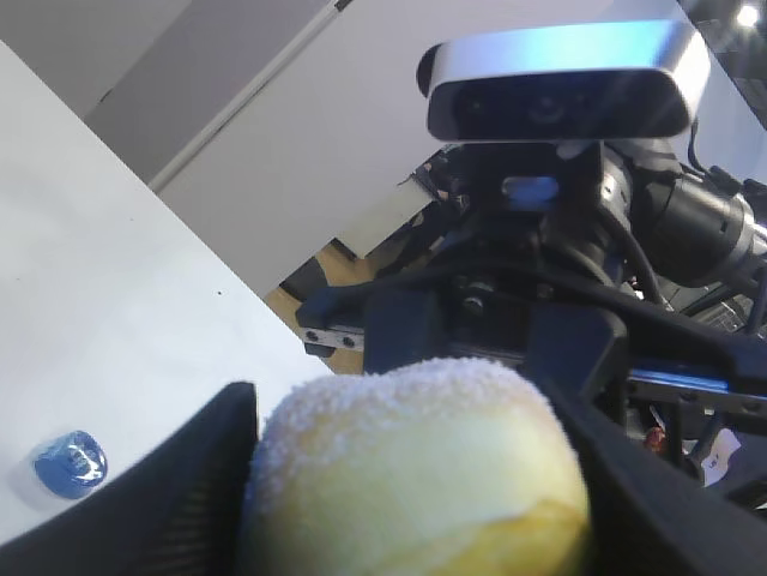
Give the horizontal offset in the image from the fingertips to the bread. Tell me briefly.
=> With respect to the gripper tips, the lateral displacement of the bread is 4mm right.
